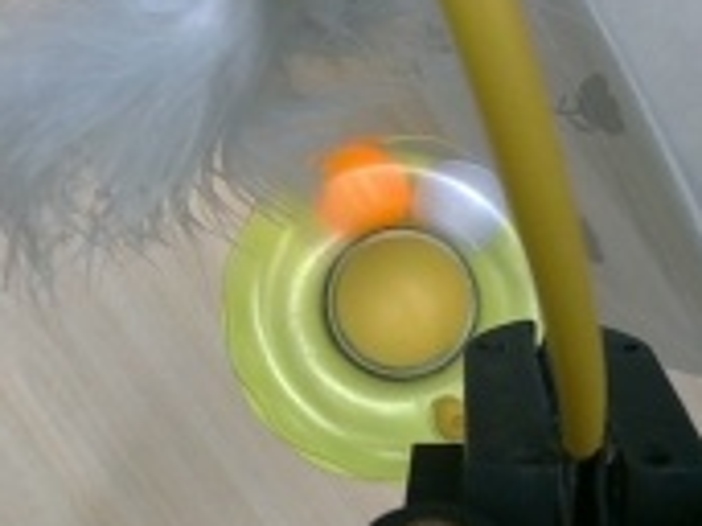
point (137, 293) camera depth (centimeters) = 42.0
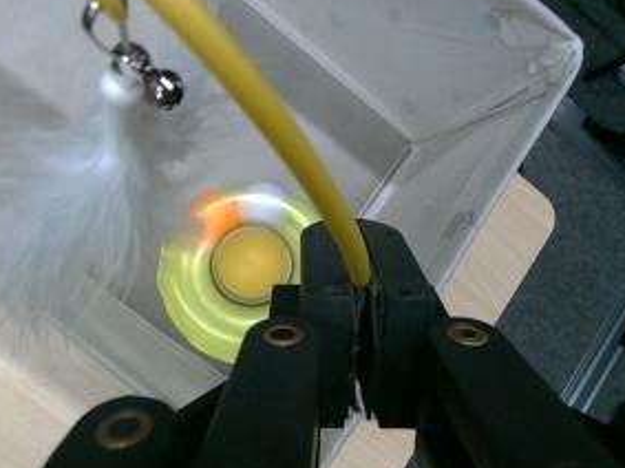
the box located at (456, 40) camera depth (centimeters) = 31.7
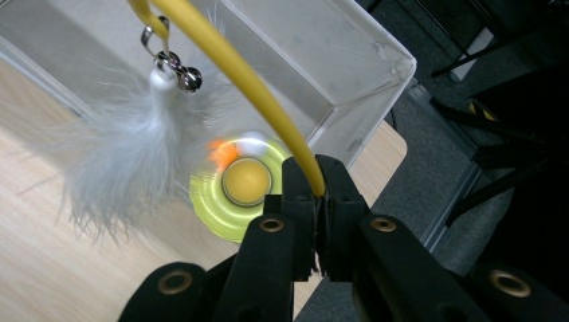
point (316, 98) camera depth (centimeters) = 50.0
